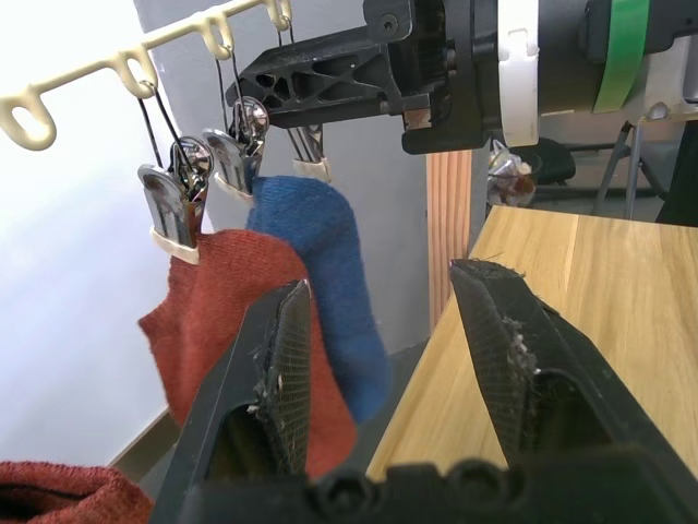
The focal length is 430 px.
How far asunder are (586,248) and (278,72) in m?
0.384

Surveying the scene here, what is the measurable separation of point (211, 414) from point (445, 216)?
408mm

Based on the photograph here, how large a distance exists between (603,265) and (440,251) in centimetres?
15.7

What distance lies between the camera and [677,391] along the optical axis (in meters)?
0.286

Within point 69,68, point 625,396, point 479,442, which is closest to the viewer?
point 625,396

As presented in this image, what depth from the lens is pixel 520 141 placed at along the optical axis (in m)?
0.151

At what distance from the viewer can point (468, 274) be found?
0.307ft

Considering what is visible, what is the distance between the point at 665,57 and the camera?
0.398 ft

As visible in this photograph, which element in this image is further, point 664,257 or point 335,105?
point 664,257

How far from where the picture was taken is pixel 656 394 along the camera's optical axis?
28.6 centimetres

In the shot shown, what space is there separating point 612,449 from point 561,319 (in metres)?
0.024

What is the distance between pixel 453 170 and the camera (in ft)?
1.398

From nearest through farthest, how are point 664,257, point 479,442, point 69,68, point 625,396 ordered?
point 625,396 → point 69,68 → point 479,442 → point 664,257

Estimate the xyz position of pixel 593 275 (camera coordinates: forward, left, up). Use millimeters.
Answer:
(388, -221, -15)

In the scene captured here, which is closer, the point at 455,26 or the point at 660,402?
the point at 455,26

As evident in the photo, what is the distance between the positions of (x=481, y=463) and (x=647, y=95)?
0.128 metres

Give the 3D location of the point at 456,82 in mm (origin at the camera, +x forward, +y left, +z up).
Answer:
(142, -35, 58)

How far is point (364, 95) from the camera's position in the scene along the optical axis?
0.146 metres

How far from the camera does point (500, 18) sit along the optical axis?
0.128 meters

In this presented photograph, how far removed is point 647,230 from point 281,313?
0.478 metres

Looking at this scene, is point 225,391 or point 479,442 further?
point 479,442

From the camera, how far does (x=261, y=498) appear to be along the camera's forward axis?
5.4 centimetres

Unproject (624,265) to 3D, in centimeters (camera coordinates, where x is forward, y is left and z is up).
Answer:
(39.6, -25.4, -0.7)
